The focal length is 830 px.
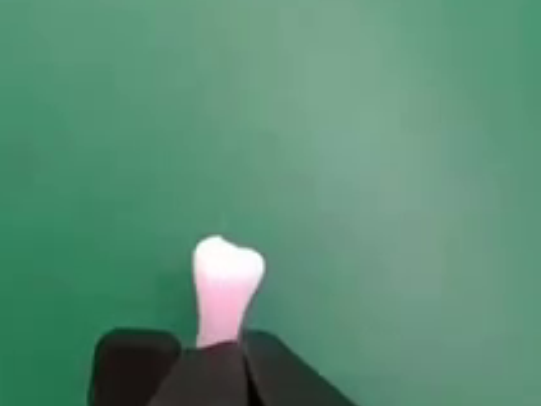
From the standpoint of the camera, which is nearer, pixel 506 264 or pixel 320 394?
pixel 320 394

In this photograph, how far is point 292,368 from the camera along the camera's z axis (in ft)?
0.304

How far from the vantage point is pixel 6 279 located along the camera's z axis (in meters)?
0.125

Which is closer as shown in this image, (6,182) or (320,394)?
(320,394)

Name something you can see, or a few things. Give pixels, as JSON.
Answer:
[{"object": "white bone-shaped stick", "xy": [223, 289]}]

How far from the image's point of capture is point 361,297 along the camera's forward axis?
0.442ft

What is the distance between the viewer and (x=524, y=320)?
0.139 m

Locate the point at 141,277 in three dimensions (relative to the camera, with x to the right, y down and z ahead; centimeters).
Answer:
(-2.1, 1.2, 12.9)

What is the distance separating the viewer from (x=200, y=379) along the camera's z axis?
87 millimetres

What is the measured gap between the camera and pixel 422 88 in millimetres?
141

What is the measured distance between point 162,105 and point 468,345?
0.062 metres

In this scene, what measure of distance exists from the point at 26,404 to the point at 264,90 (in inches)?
2.46

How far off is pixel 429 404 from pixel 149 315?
0.152ft

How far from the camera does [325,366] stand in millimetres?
132

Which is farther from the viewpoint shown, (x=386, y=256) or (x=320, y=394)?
(x=386, y=256)

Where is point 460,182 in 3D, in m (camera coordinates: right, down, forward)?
(0.030, -0.003, 0.140)

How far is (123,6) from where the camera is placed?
0.137 meters
